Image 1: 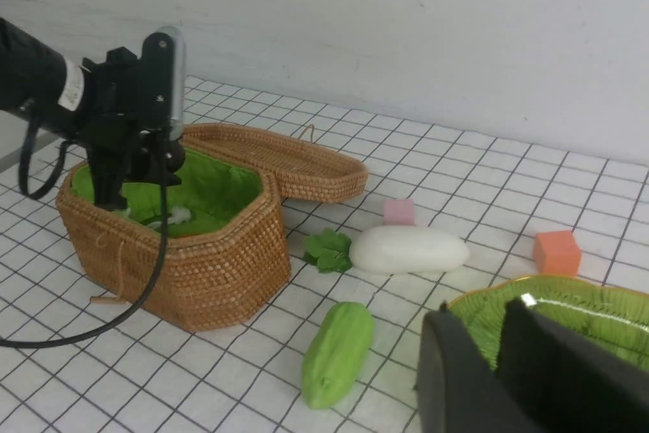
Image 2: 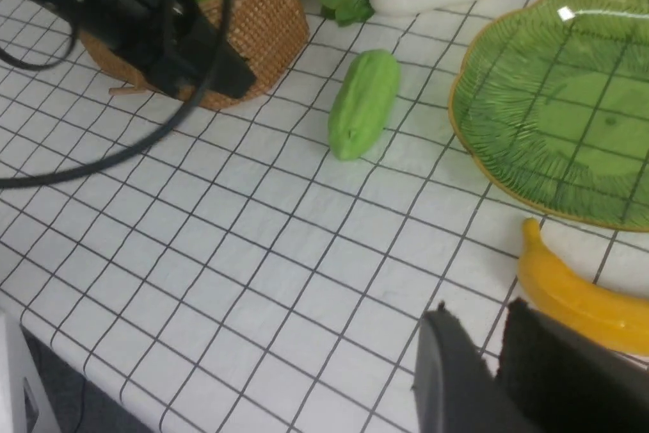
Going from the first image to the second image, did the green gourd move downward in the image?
No
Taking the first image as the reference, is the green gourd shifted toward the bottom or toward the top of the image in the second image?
Toward the top
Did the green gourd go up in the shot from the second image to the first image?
No
